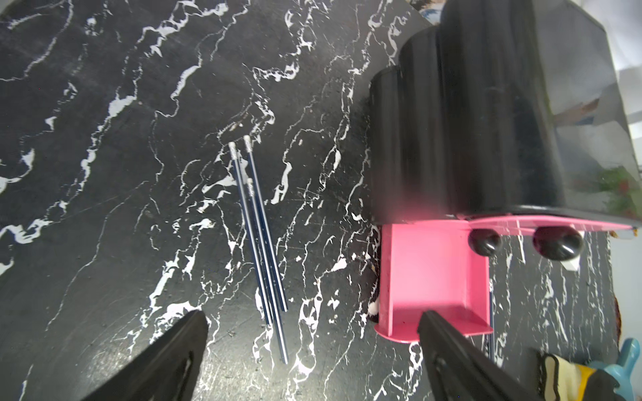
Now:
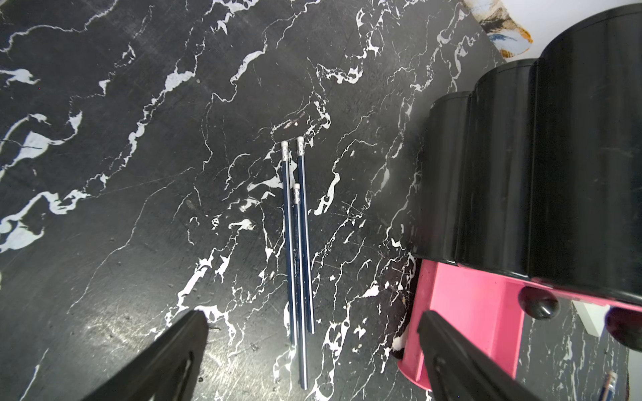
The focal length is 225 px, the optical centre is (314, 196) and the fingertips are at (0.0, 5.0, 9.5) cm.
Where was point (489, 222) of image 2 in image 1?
[421, 177]
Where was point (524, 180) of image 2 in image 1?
[443, 134]
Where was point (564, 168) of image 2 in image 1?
[464, 114]
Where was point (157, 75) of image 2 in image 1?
[100, 104]
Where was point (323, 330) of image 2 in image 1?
[296, 308]
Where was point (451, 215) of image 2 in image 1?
[398, 181]
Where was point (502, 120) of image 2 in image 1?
[421, 84]
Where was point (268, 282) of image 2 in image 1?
[236, 272]
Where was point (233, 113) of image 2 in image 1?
[178, 125]
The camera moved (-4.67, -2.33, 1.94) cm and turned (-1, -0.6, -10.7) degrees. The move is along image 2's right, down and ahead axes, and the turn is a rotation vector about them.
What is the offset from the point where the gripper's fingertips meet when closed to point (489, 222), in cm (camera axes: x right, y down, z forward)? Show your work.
In image 1: (421, 177)
Lens distortion: small
Without the rotation = (421, 177) rotated by (1, 0.6, 10.7) degrees = (426, 194)
Disparity in x = 426 - 489 = -63 px
Pixels from centre = 426 - 314 = 112 px
Depth = (focal length * move right - pixels from centre * move ahead) / disparity = (225 * (-4.67) - 112 * 1.94) / (-63) = (-1050.75 - 217.28) / (-63) = -1268.03 / (-63) = 20.1 cm
Right of the camera ≈ 15.7 cm
Down from the camera ≈ 2.2 cm
Offset = (right, down, depth) - fingertips = (15.7, 2.2, 20.1) - (0.0, 5.0, 9.5) = (15.7, -2.8, 10.6) cm
Is that point where the fingertips would close? no
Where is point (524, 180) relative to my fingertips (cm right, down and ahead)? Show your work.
In image 1: (443, 134)
Lens distortion: small
Without the rotation = (443, 134) rotated by (1, 0.6, 10.7) degrees = (456, 155)
Disparity in x = 456 - 524 = -68 px
Pixels from centre = 456 - 314 = 142 px
Depth = (focal length * move right - pixels from centre * move ahead) / disparity = (225 * (-4.67) - 142 * 1.94) / (-68) = (-1050.75 - 275.48) / (-68) = -1326.23 / (-68) = 19.5 cm
Right of the camera = (x - centre x) * depth / focal length = (524 - 314) * 19.5 / 225 = 18.2 cm
Down from the camera = (y - centre y) * depth / focal length = (180 - 196) * 19.5 / 225 = -1.4 cm
Offset = (right, down, depth) - fingertips = (18.2, -1.4, 19.5) - (0.0, 5.0, 9.5) = (18.2, -6.4, 10.0) cm
Is that point where the fingertips would close? no
